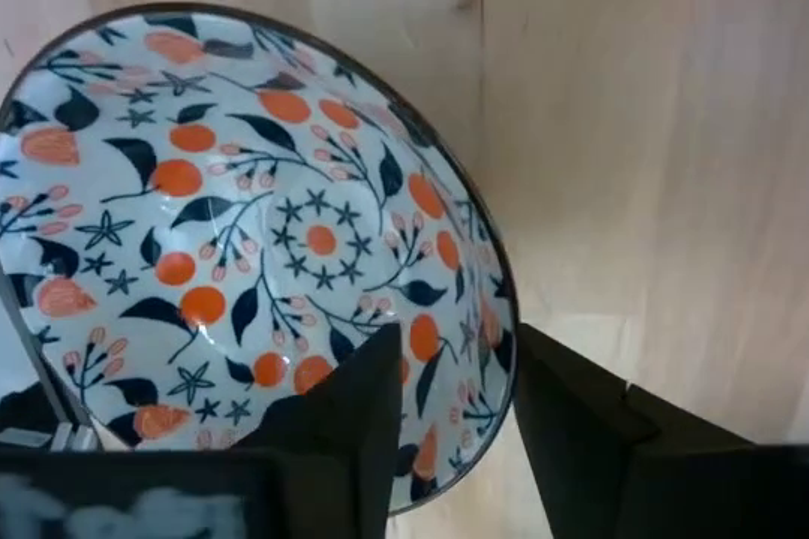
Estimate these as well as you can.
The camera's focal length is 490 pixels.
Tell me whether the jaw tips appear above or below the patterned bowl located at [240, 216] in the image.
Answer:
below
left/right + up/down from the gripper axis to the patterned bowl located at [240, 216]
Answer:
left: 60 millimetres / up: 21 millimetres
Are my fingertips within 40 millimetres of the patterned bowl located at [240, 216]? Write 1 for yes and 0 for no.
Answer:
0
